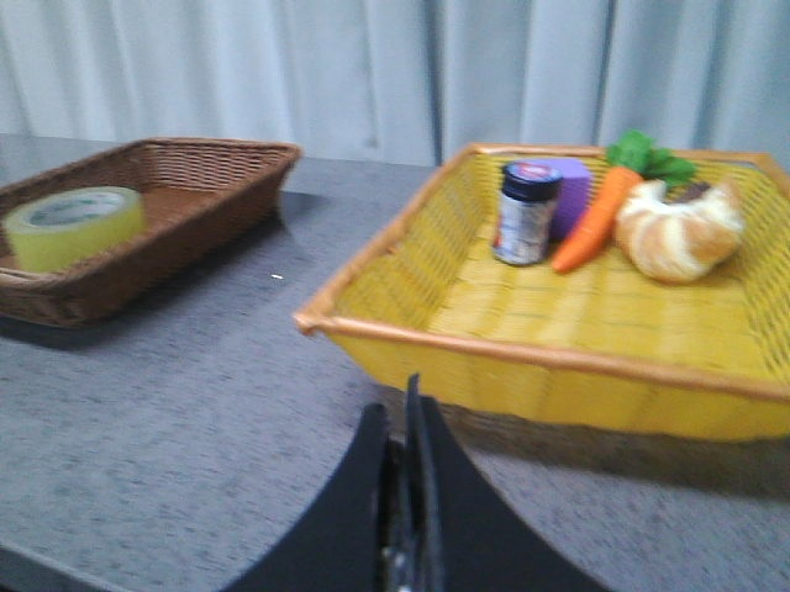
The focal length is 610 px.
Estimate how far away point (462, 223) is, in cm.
55.8
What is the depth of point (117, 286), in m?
0.48
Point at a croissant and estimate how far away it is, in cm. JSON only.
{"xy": [673, 241], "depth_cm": 45.5}
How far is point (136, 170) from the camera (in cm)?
73.7
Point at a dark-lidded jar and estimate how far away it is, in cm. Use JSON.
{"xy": [531, 184], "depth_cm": 47.9}
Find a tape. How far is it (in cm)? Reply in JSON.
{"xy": [67, 227], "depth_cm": 50.3}
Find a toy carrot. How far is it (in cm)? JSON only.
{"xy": [635, 160], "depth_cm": 57.0}
